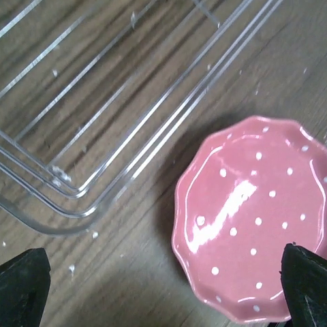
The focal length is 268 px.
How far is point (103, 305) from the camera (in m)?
0.230
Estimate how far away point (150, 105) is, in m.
0.249
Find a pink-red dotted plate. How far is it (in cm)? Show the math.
Location: (263, 218)
Endpoints: (193, 292), (320, 143)
Size in pixels = √((320 − 193)² + (292 − 143)²) = 196 px
Physical size ≈ 19.3 cm
Depth = focal length × physical size ÷ size in pixels = 268 × 19.3 ÷ 196 = 26.4 cm
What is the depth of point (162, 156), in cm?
25.0
